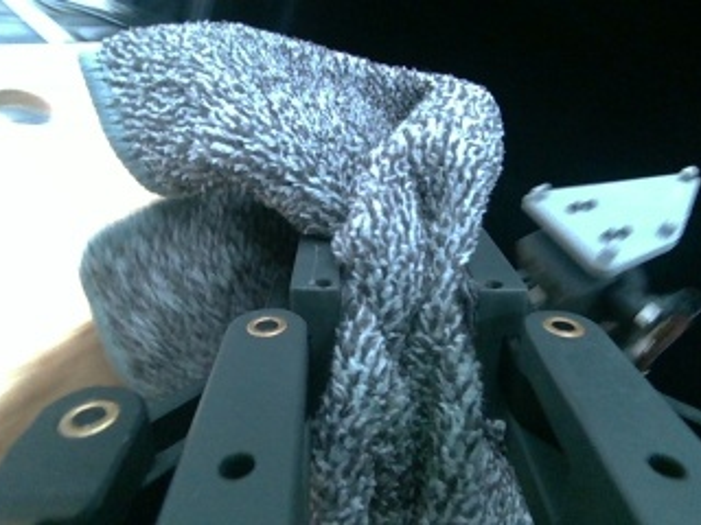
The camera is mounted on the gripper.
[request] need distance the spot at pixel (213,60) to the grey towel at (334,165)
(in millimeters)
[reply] 33 millimetres
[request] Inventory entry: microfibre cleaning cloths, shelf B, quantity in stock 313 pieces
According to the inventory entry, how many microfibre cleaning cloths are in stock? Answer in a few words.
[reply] 313 pieces
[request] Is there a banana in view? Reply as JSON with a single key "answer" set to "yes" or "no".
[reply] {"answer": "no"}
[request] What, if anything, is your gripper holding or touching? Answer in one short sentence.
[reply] The gripper is holding a fuzzy grey cloth between its fingers.
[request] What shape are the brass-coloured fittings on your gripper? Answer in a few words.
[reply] Round, like rings
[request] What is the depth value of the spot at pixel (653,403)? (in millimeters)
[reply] 57 millimetres
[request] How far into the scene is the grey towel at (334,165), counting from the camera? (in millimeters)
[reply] 96 millimetres
